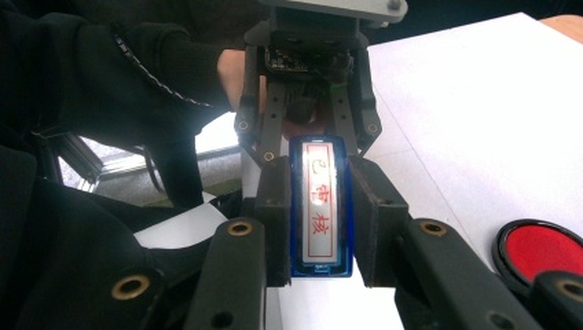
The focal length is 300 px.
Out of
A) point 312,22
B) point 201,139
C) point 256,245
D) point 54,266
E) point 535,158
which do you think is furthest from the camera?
point 201,139

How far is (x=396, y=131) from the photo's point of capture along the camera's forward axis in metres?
0.36

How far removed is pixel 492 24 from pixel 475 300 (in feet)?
1.93

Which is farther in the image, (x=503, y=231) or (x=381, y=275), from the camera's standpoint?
(x=503, y=231)

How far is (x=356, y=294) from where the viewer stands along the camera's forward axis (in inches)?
9.60

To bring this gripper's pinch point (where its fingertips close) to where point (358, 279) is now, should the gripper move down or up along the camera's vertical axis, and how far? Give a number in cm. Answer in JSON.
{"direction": "down", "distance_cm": 8.8}

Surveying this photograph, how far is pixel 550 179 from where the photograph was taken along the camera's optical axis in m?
0.29

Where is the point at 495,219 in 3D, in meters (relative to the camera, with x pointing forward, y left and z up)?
(0.269, -0.186, -0.049)

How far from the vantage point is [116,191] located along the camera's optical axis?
133.9 cm

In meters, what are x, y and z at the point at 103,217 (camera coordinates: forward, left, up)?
(0.288, 0.181, -0.051)

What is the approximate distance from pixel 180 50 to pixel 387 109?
0.853ft

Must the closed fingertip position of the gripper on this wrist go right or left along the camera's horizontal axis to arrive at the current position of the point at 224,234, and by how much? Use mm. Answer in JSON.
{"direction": "left", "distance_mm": 24}

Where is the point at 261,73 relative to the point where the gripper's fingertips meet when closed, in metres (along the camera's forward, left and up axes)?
(0.060, 0.025, 0.061)

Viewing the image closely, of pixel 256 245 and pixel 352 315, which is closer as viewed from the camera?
pixel 256 245

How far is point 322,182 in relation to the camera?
88mm

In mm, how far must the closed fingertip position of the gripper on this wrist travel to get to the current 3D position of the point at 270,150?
46

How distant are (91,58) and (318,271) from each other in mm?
286

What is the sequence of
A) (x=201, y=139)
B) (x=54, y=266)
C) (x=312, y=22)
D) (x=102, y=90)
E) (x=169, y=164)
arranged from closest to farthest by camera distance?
(x=312, y=22)
(x=54, y=266)
(x=102, y=90)
(x=169, y=164)
(x=201, y=139)

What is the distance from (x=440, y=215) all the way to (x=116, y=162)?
1499 millimetres

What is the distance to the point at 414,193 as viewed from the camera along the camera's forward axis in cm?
30.0

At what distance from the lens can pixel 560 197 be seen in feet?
0.90

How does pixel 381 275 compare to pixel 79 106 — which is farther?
pixel 79 106

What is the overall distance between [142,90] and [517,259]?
1.134 ft

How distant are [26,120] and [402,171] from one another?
36.2cm

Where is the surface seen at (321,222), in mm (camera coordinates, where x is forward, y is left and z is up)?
(85, -9, -16)

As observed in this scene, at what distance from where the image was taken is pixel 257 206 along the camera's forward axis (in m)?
0.07

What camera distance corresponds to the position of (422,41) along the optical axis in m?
0.48
